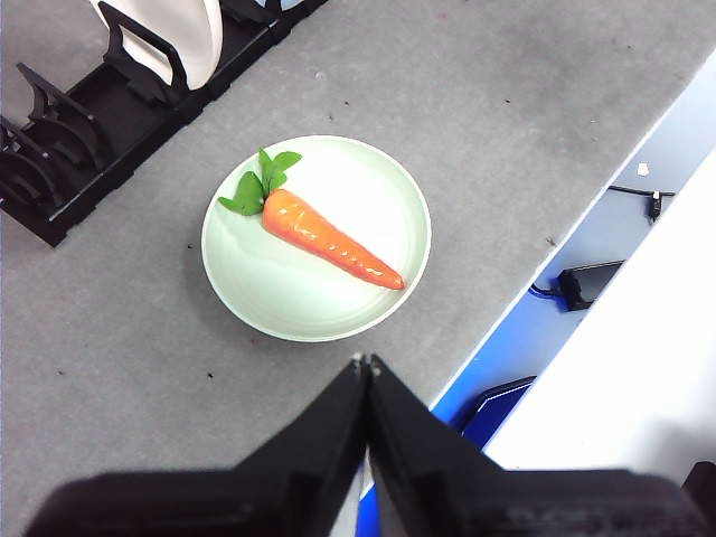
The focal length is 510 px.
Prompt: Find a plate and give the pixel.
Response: (270, 285)

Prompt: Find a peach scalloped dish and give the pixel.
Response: no peach scalloped dish in this image

